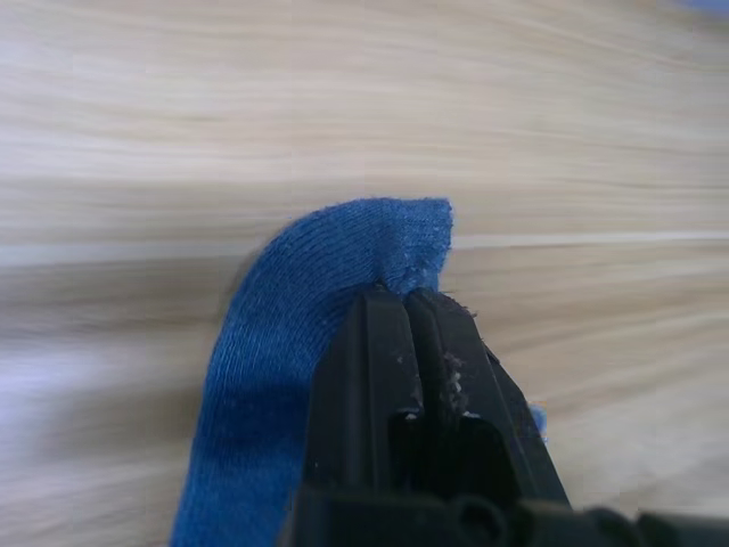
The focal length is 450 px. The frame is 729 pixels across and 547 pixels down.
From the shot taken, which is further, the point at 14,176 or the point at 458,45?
the point at 458,45

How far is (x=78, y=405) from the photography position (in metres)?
0.088

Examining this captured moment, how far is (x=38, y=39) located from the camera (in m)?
0.092

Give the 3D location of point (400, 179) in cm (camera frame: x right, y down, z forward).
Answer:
(0.9, -2.5, 12.1)

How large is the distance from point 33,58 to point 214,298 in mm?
62

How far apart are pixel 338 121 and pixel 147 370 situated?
0.248 ft

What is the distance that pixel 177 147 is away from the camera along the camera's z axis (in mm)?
101

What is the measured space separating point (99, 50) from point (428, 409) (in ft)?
0.334

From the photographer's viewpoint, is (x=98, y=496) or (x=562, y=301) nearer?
(x=98, y=496)

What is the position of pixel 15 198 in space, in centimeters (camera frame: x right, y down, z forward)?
(-7.0, -1.5, 8.8)

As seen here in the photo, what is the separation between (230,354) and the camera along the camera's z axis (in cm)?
9.2

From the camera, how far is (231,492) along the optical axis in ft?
0.296

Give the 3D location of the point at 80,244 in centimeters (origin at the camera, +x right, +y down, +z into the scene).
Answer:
(-5.9, -0.6, 9.1)

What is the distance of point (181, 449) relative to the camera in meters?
0.094

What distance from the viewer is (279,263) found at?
0.097 metres

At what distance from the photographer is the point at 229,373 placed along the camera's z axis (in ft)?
0.302

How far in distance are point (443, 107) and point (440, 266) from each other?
0.160 feet

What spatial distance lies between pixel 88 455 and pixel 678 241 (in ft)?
0.633

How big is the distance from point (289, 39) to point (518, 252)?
3.48 inches

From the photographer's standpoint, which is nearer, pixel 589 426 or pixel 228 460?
pixel 228 460

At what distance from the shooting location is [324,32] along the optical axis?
0.118 meters
